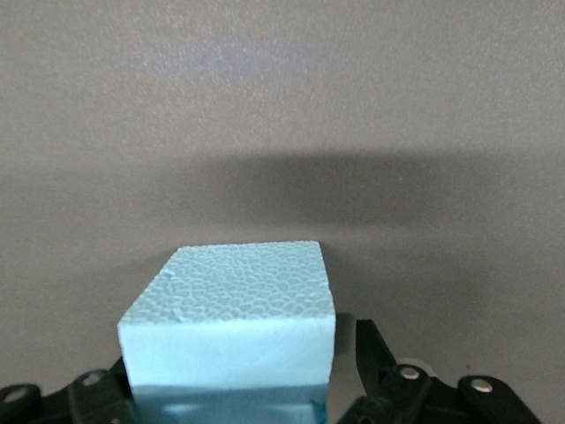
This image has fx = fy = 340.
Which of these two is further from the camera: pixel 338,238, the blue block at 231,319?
That would be pixel 338,238.
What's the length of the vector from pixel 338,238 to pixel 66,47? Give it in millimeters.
Roughly 124 mm.
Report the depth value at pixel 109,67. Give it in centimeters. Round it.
Its depth is about 12 cm.
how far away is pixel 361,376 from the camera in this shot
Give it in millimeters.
That's 141 mm.
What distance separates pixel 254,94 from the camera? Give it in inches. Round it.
Looks like 5 in.
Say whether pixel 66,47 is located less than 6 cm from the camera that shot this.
no
